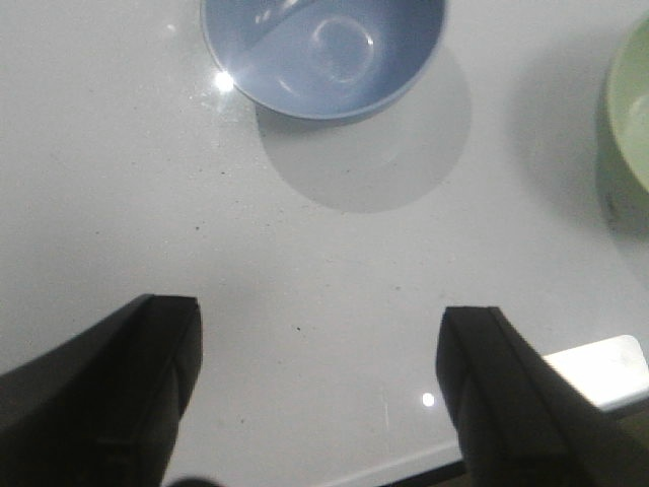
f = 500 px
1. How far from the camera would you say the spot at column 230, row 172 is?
The spot at column 230, row 172 sits about 30.8 cm away.
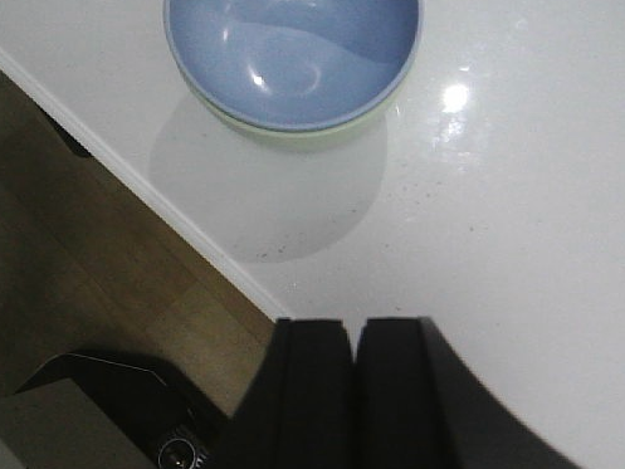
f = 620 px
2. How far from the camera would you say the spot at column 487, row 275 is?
The spot at column 487, row 275 sits about 35.5 cm away.
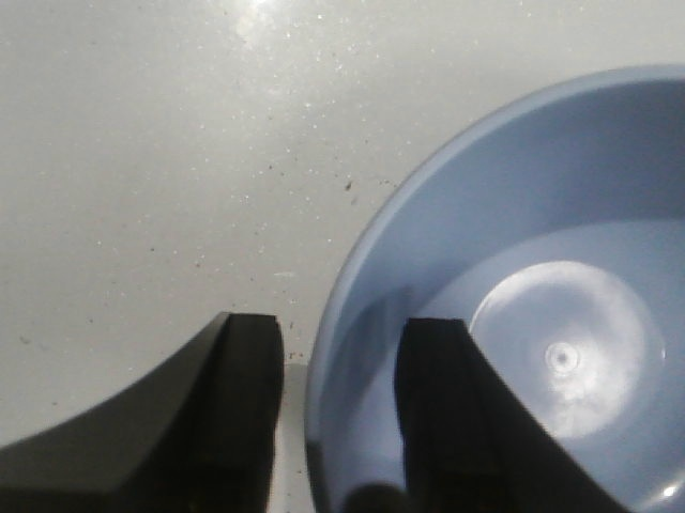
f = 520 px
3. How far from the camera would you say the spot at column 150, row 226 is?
The spot at column 150, row 226 sits about 15.3 cm away.
